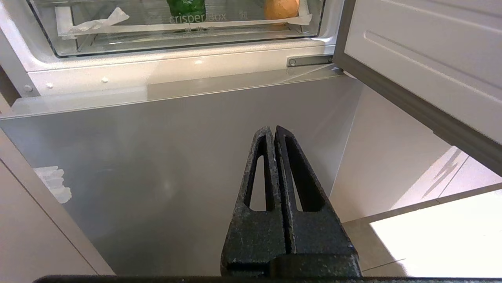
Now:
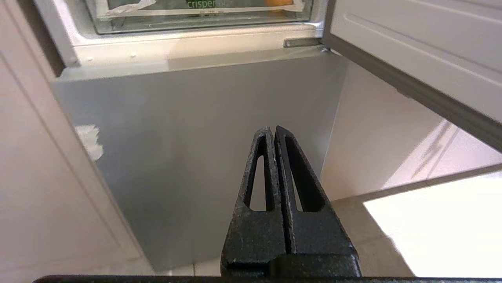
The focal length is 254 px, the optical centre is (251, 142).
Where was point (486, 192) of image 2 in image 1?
[501, 210]
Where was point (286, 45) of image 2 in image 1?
[290, 65]
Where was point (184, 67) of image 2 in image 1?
[167, 96]
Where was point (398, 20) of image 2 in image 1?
[443, 46]
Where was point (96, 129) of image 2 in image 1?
[61, 171]
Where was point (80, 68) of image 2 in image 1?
[37, 98]
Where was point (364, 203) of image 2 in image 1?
[372, 224]
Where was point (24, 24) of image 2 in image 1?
out of view
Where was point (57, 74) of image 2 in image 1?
[10, 105]
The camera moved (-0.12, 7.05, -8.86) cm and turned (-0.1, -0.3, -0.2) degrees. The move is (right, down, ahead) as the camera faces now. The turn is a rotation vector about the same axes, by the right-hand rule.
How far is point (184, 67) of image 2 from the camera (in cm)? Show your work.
In image 1: (167, 96)
Lens distortion: small
Corrected for the turn = (167, 96) rotated by (0.1, 0.3, 0.2) degrees = (169, 95)
Disparity in y = 95 − 67 = 28 px
Pixels from centre = 95 − 142 = -47 px
Depth = (focal length × move down − pixels from centre × move ahead) / disparity = (254 × 7.05 − (-47) × (-8.86)) / 28 = (1790.7 − 416.42) / 28 = 1374.28 / 28 = 49.1 cm
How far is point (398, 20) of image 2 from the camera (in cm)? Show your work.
In image 1: (443, 46)
Lens distortion: small
Corrected for the turn = (443, 46) rotated by (0.1, 0.3, 0.2) degrees = (446, 46)
Disparity in x = 446 − 398 = 48 px
Pixels from centre = 446 − 251 = 195 px
Depth = (focal length × move right − pixels from centre × move ahead) / disparity = (254 × (-0.12) − 195 × (-8.86)) / 48 = (-30.48 − (-1727.7)) / 48 = 1697.22 / 48 = 35.4 cm
